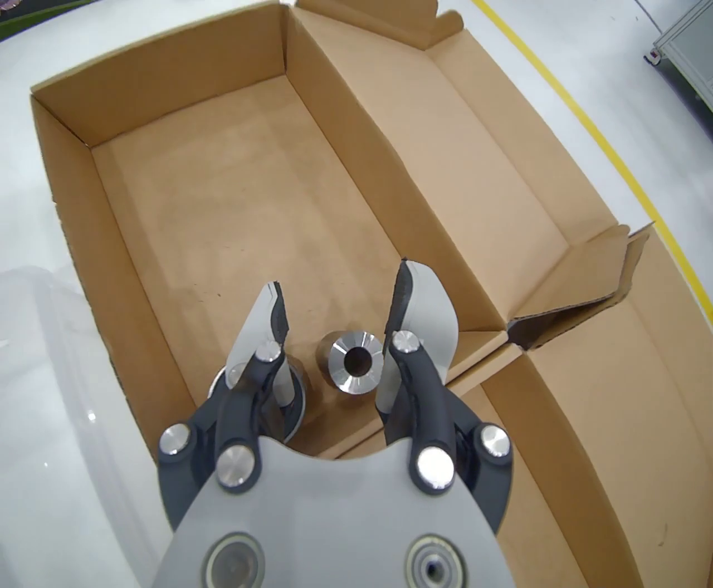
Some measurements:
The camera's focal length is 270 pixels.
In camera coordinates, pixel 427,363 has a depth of 8 cm.
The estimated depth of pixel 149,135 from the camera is 24 cm.
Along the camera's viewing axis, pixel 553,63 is 132 cm out.
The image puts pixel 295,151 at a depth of 25 cm.
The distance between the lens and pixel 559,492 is 18 cm.
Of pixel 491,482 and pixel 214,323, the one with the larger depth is pixel 214,323.
